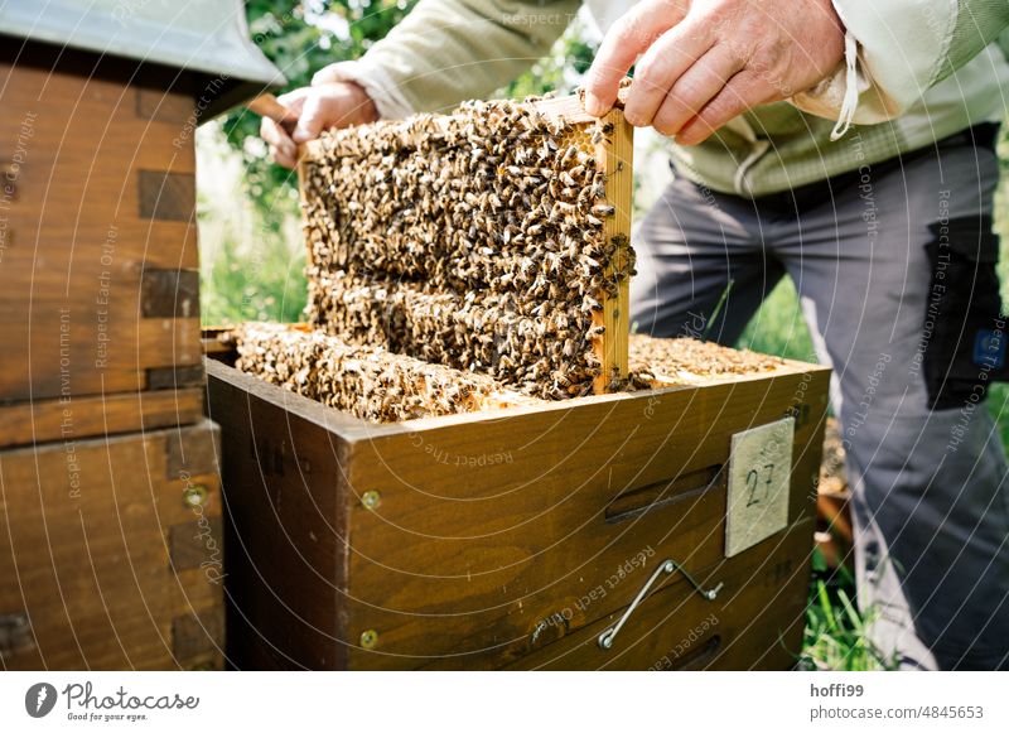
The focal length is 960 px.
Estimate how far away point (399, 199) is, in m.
0.866
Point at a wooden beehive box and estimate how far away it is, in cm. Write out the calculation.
Location: (515, 527)
Edges: (227, 538), (807, 522)
Size in pixels = √((807 - 227)² + (538 - 522)²) = 580 px
Real size ≈ 41.8 cm
Distance from the camera = focal length × real size / size in pixels = 960 × 41.8 / 580 = 69.2 cm
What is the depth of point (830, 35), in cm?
72.9
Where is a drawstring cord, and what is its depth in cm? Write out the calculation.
Location: (848, 88)
Edges: (839, 139), (854, 37)
Size in pixels = √((854 - 839)² + (139 - 37)²) = 103 px
Real size ≈ 7.9 cm
Distance from the camera = focal length × real size / size in pixels = 960 × 7.9 / 103 = 73.6 cm
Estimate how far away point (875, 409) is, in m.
0.981
